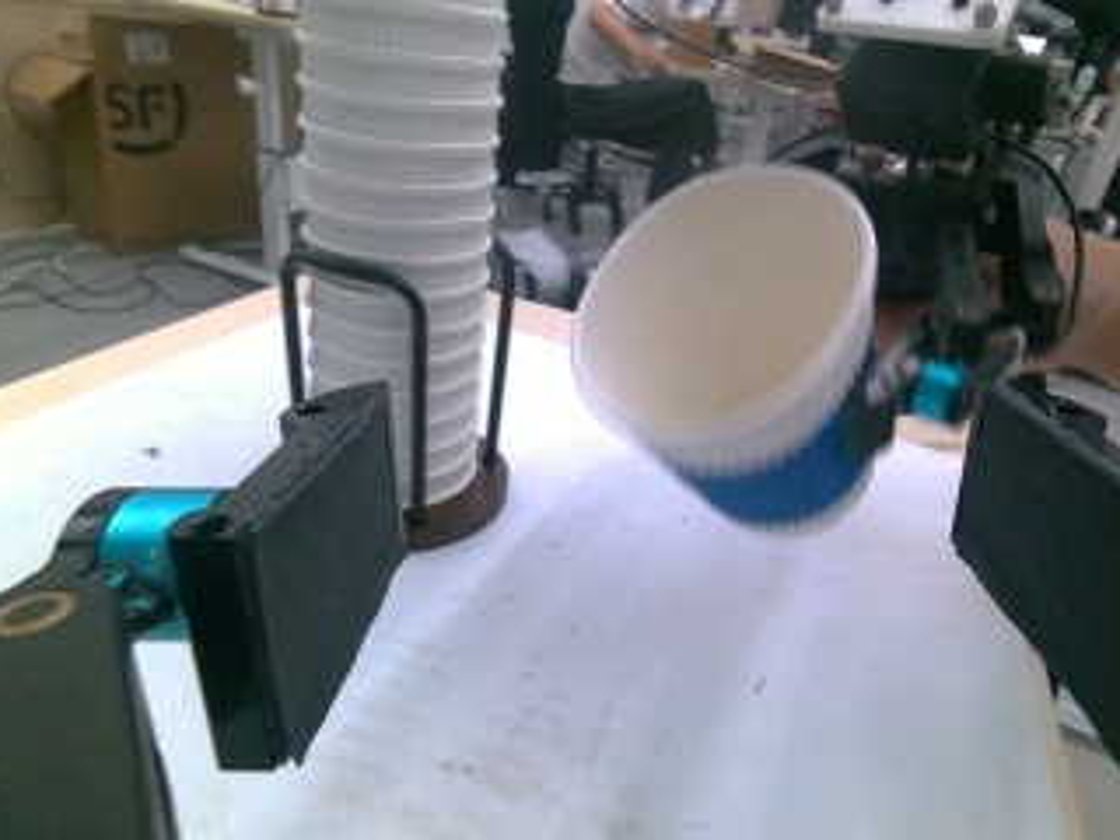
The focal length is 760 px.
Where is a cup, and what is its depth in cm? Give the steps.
Location: (729, 302)
Edge pixels: (574, 336), (868, 350)
Size in pixels = √((868 - 574)² + (350 - 336)²) = 294 px
Real size ≈ 7.2 cm
Distance = focal length · real size / size in pixels = 760 · 7.2 / 294 = 18.6 cm
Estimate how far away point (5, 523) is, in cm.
32.3
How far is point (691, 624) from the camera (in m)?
0.330
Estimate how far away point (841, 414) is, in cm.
18.8
